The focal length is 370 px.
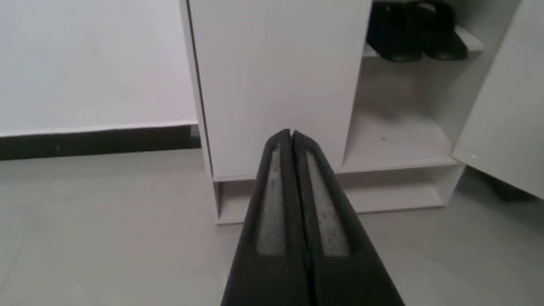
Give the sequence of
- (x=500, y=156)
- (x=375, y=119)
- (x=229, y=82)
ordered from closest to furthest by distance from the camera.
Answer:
(x=229, y=82) → (x=500, y=156) → (x=375, y=119)

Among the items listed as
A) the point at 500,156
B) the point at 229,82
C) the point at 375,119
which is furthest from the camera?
the point at 375,119

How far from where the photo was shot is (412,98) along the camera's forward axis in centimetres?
85.8

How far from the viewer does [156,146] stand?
896mm

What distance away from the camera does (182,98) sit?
83.3 centimetres

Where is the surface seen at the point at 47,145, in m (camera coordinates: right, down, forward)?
(-0.530, -0.019, 0.858)

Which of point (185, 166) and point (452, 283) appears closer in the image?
point (452, 283)

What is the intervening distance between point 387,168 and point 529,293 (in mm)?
331

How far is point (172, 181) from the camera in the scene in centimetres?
83.5

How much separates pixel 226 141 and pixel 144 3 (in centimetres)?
32.8

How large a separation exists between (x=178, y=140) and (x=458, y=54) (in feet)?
2.017

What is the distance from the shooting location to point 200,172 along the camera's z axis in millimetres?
858

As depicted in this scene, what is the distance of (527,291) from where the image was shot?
66.7cm

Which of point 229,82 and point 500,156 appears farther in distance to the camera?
point 500,156

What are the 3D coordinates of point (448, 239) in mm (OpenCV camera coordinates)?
(347, 171, 739)

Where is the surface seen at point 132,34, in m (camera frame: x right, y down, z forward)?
(-0.276, -0.235, 0.730)

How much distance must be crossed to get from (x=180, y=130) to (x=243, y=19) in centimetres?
46.5

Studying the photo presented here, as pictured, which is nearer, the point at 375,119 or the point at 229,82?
the point at 229,82

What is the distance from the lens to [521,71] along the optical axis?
0.559m

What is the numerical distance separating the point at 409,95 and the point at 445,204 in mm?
257

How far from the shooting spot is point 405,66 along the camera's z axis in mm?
861

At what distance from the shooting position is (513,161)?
2.070 feet

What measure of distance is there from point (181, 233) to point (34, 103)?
439 mm
